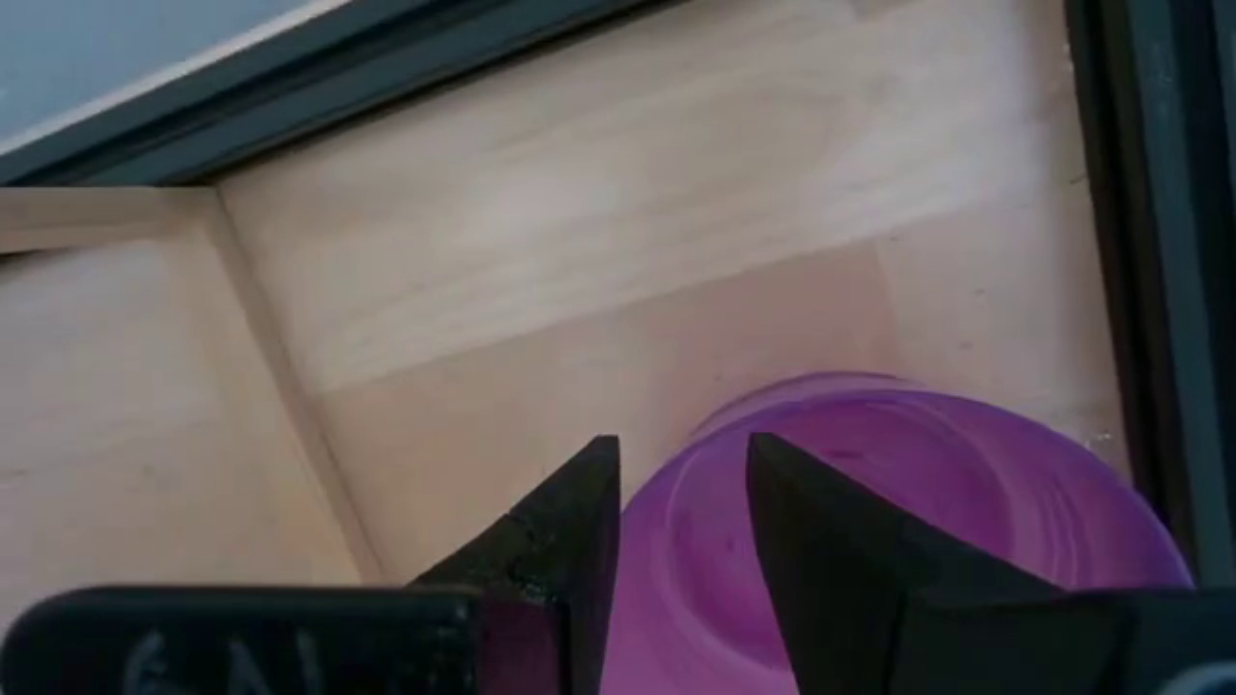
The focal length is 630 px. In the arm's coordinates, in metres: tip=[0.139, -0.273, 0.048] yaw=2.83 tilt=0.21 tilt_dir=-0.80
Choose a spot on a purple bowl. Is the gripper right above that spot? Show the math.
Purple bowl: pixel (972, 466)
Going straight down, the gripper lands at: (701, 370)
Gap right in the image ≈ 0.066 m
Gap up in the image ≈ -0.020 m
Image right, in the arm's axes = (cos(yaw), sin(yaw)) = (cos(2.83), sin(2.83)) = (-0.952, 0.307)
Image up, in the arm's axes = (-sin(yaw), cos(yaw)) = (-0.307, -0.952)
Move = gap right × image right + gap up × image up = 0.066 × (-0.952, 0.307) + (-0.020) × (-0.307, -0.952) = (-0.057, 0.039) m
New position = tip + move = (0.139, -0.273) + (-0.057, 0.039) = (0.082, -0.234) m
Length of the move = √((-0.057)² + 0.039²) = 0.069 m
Lined up (within 0.02 m)? 0.069 ≥ 0.02, so no
